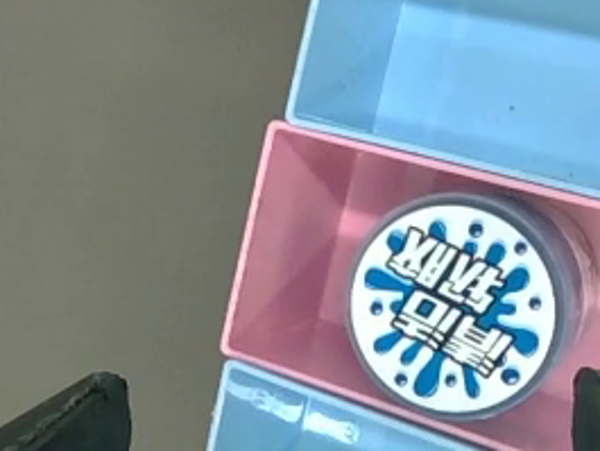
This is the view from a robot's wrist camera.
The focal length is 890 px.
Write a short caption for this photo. Round splash-patterned container in a pink bin
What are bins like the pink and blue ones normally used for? They are normally used for storing and sorting small items.
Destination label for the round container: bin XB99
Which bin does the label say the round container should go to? The label says it should go to bin XB99.
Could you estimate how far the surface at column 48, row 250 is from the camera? 393 mm.
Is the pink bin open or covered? The pink bin is open at the top.
